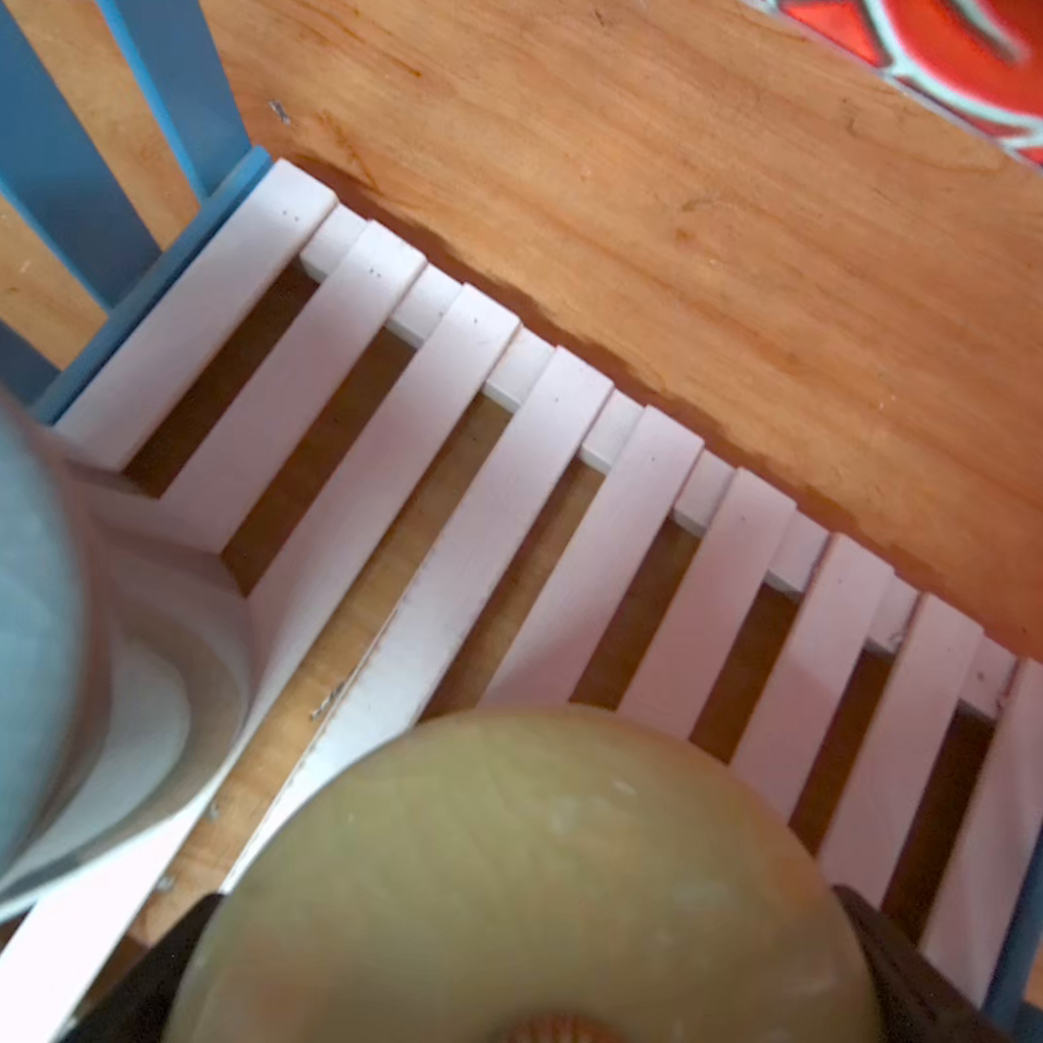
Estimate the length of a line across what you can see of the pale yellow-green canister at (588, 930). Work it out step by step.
Real size ≈ 7.2 cm
Endpoints: (206, 930), (853, 930)
Size in the image = 853 - 206 = 647 px
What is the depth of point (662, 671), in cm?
17.6
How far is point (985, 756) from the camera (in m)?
0.190
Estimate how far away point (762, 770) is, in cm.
17.2
